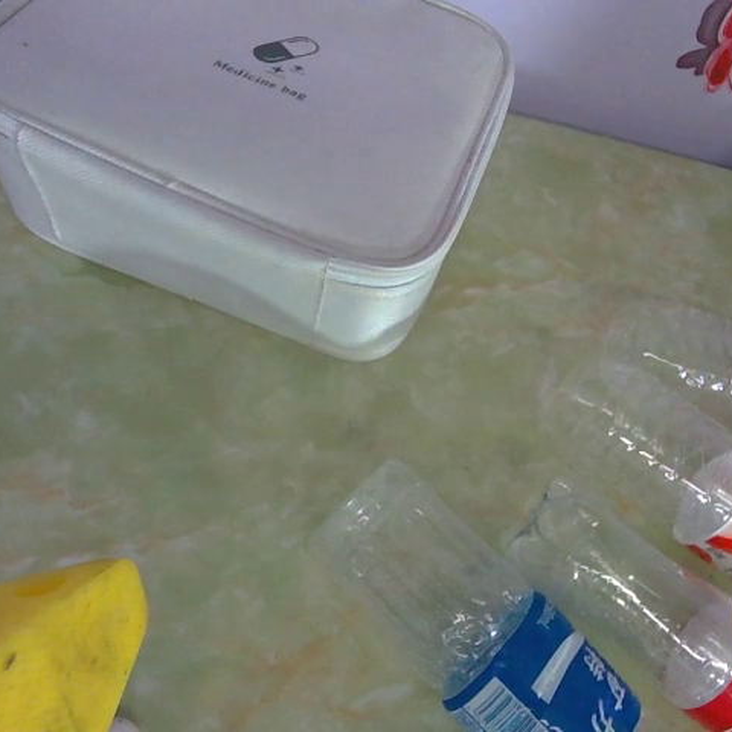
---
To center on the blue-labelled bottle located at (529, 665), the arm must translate right.
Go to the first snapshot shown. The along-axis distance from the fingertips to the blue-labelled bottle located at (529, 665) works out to 9.3 cm.
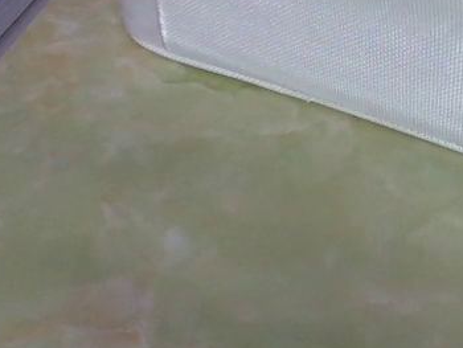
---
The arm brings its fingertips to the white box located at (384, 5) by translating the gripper 4.7 cm to the right, 2.9 cm up and 11.3 cm forward.
